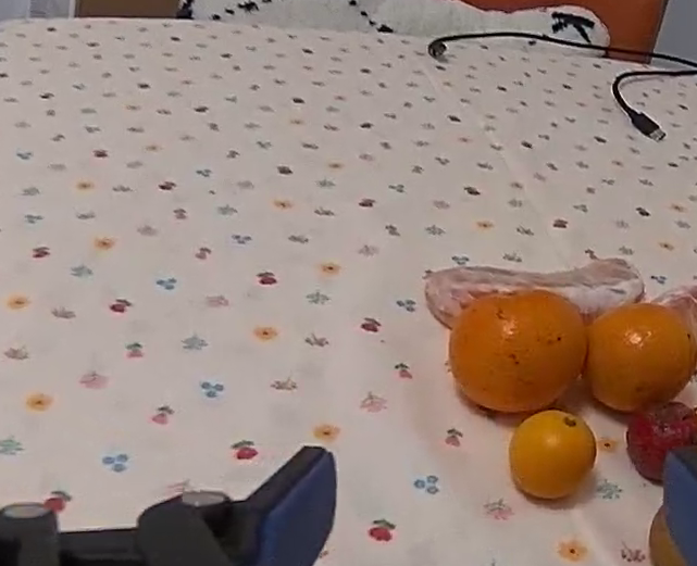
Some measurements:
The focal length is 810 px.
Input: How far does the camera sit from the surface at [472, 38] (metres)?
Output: 0.587
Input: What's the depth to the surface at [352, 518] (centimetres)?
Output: 21.2
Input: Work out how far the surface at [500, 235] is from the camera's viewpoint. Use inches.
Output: 13.6
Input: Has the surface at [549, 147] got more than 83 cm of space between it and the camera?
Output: Nope.
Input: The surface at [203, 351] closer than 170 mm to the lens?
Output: Nope.
